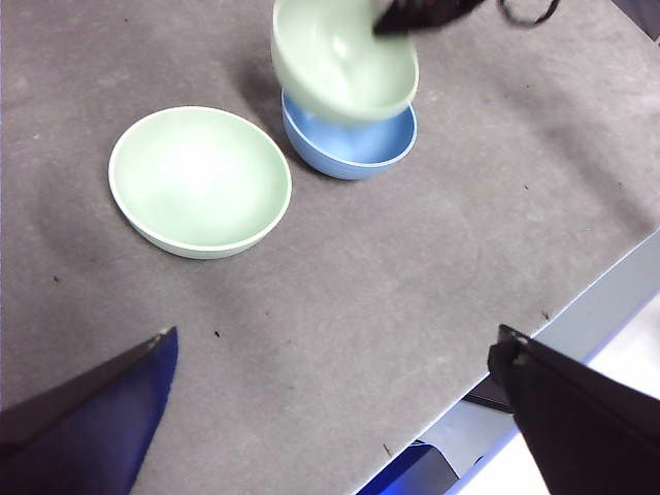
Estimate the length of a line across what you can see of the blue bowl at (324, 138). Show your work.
Physical span ≈ 12.1 cm
Edge pixels: (285, 133), (411, 145)
Span in pixels = sqrt((411 - 285)^2 + (145 - 133)^2) = 127 px
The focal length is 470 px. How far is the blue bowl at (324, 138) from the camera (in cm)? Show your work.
Depth = focal length * physical span / span in pixels = 470 * 12.1 / 127 = 44.8 cm
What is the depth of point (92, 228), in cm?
37.9
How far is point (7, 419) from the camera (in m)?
0.08
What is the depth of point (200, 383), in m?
0.35
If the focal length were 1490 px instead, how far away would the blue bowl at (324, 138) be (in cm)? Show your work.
Depth = focal length * physical span / span in pixels = 1490 * 12.1 / 127 = 142.0 cm
